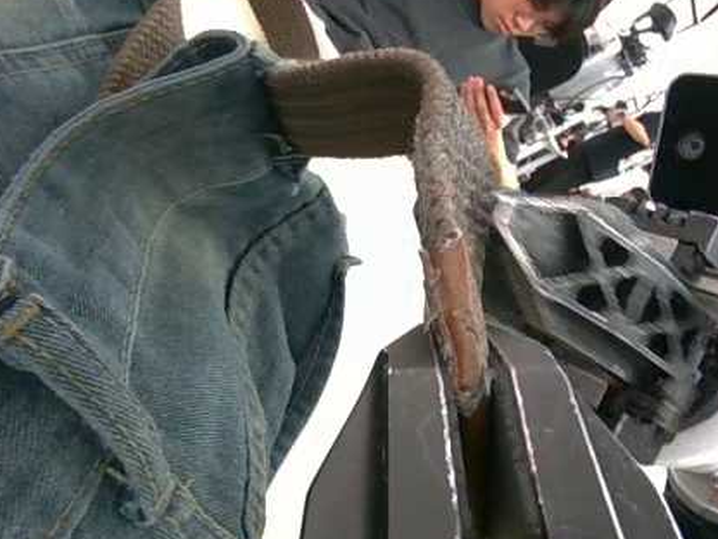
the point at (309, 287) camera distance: 10.3 in.
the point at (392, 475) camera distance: 2.5 in.
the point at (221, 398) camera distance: 7.7 in.
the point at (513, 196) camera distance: 4.3 in.
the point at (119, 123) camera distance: 7.1 in.
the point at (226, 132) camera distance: 7.7 in.
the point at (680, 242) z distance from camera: 6.2 in.
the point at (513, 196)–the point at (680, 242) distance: 2.8 in.
